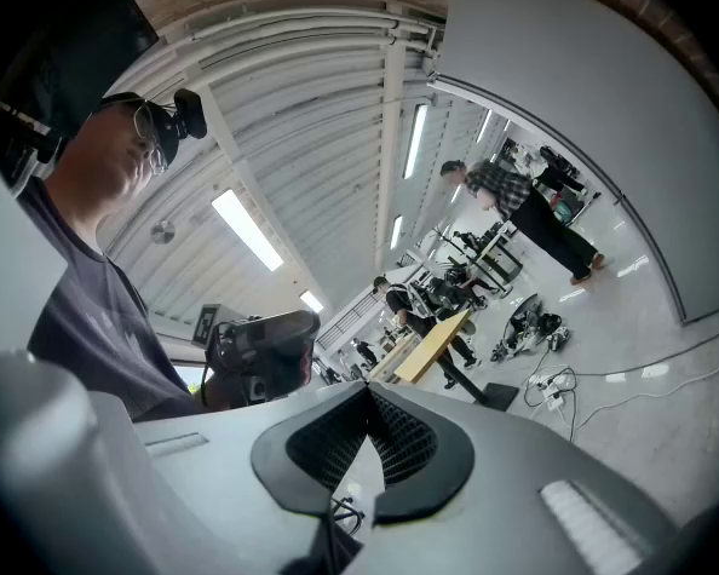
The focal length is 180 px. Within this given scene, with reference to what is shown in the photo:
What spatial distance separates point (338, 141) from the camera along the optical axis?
72.98 inches

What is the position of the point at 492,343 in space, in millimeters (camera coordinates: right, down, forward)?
(1573, 658, 1821)

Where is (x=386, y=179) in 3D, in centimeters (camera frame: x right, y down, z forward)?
(43.0, -176.5, 273.4)

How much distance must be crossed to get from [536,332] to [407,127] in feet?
10.22

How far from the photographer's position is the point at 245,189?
1.53 metres

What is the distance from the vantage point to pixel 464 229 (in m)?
3.87

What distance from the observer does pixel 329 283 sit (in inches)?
156.17

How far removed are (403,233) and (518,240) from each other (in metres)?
2.64

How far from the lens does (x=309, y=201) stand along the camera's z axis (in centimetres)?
223.9

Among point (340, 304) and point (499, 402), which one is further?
point (340, 304)

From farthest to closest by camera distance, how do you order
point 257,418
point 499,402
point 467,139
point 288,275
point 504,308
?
point 467,139 > point 288,275 > point 504,308 > point 499,402 > point 257,418

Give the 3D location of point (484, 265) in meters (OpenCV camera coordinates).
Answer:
(2.446, -0.442, 3.135)

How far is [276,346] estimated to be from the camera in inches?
7.81

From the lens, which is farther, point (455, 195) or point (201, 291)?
point (455, 195)

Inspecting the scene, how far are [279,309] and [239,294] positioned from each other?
96.6 cm

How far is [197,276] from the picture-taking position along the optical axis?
5.552 feet

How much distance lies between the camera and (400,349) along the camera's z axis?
8.764 feet

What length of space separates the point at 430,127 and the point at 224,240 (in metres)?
3.71

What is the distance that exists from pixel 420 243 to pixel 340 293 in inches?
93.35

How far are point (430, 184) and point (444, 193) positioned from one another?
76.4 cm

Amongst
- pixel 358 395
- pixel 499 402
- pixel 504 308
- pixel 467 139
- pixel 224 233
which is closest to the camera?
pixel 358 395

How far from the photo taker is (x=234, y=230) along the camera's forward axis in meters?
1.39
